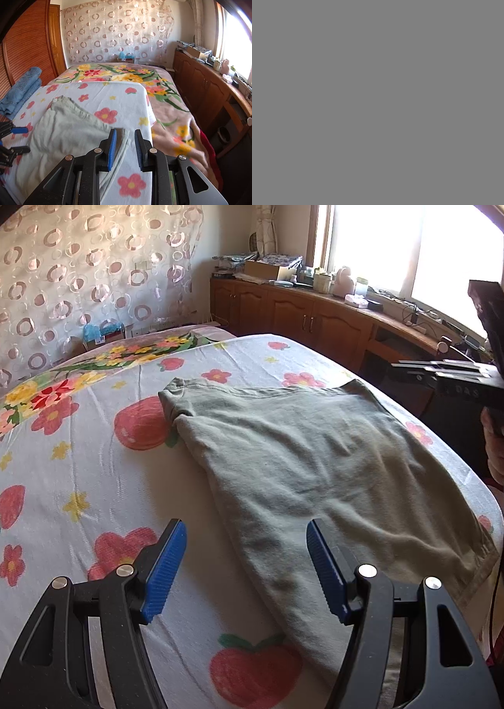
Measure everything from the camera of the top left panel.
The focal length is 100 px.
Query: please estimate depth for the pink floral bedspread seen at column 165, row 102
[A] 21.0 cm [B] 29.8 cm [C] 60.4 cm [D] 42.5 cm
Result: C
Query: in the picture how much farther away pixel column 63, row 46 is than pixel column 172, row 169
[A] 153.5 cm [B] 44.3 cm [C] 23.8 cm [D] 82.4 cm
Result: A
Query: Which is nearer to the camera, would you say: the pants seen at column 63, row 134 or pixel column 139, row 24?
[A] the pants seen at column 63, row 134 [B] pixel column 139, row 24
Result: A
